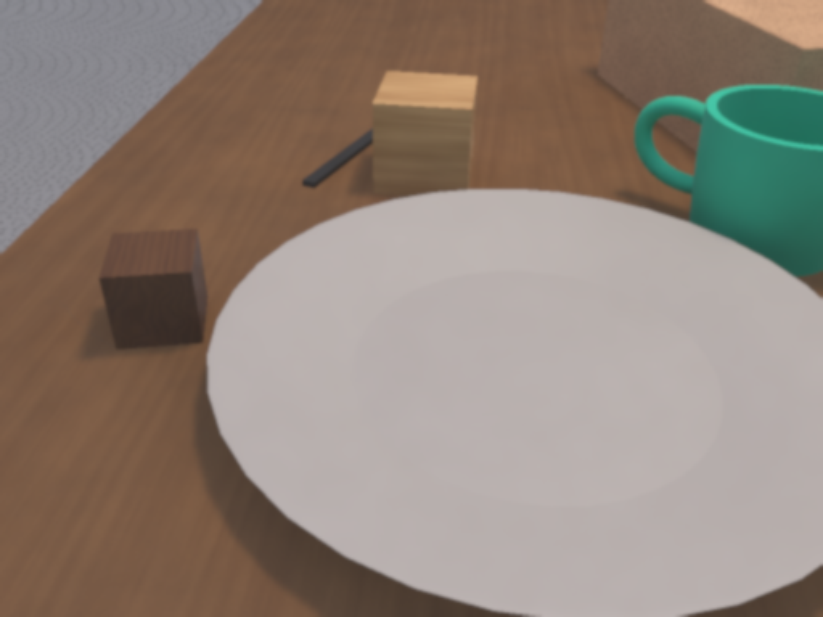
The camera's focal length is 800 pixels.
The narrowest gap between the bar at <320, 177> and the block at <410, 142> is 16 mm.
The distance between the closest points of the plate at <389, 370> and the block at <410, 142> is 29 mm.
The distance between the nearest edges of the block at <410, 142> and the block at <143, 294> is 130 mm.
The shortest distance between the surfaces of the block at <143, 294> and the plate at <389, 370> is 12 mm.
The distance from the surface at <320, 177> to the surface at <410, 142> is 61 mm.
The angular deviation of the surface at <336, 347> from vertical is 72°.
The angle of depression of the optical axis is 35°.
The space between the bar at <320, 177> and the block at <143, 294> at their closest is 119 mm.
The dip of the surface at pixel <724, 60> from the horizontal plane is 90°.
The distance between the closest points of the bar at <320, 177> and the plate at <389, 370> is 72 mm.
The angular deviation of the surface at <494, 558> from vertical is 71°.
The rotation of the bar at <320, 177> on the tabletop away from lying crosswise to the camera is 65°.
